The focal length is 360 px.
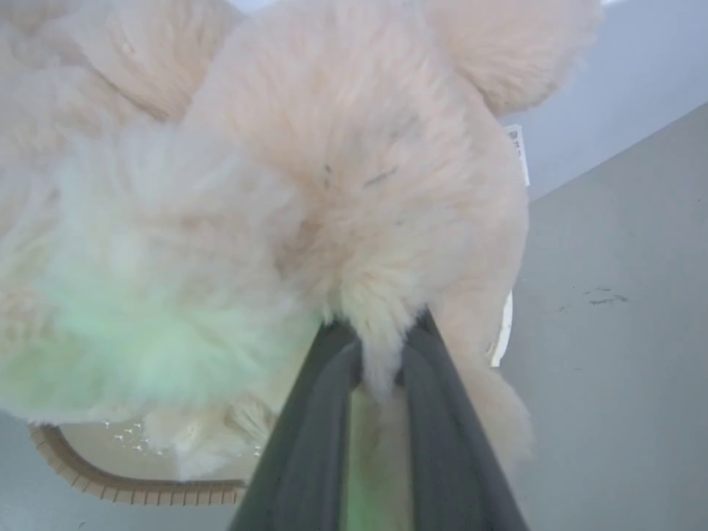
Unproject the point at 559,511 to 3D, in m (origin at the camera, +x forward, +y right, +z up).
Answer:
(0.420, 0.249, -0.303)

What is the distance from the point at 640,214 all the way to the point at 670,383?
277 mm

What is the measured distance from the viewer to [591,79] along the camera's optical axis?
223 mm

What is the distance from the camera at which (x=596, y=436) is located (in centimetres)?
45.4

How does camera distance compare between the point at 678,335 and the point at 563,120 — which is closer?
the point at 563,120

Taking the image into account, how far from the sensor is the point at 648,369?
0.498 metres

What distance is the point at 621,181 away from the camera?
22.72 inches

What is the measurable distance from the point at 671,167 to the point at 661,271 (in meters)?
0.225

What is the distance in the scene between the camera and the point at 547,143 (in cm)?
29.6

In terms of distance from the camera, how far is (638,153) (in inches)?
23.55

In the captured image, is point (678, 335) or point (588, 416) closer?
point (588, 416)

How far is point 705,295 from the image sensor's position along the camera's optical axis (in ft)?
1.838

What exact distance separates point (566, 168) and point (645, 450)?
0.425 m

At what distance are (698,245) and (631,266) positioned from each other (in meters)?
0.187

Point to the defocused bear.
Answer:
[144, 332]

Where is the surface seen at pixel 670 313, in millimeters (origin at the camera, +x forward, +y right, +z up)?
(535, 512, -79)

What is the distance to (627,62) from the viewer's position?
20.6 centimetres

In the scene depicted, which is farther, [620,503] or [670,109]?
[620,503]
